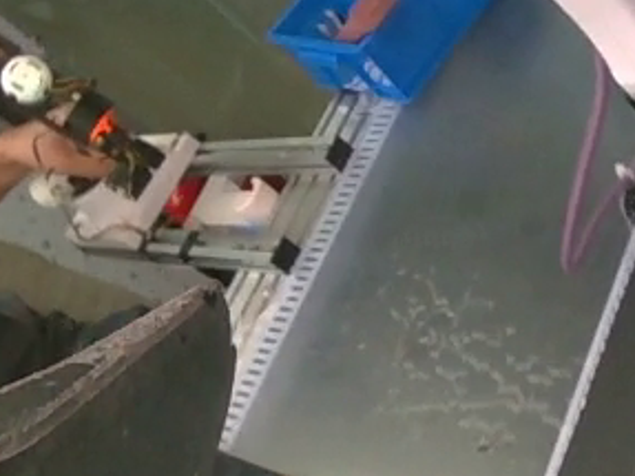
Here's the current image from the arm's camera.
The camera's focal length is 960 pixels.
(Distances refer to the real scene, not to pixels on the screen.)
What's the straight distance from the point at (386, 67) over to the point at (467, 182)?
Straight line: 16.1 cm.
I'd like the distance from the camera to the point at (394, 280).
The camera is 85.0 cm from the point at (394, 280).
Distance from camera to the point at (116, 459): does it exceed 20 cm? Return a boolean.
False
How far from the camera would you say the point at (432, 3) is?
94.1 cm.
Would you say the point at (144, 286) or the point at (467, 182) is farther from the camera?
Probably the point at (144, 286).
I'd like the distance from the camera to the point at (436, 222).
About 85.1 cm from the camera.
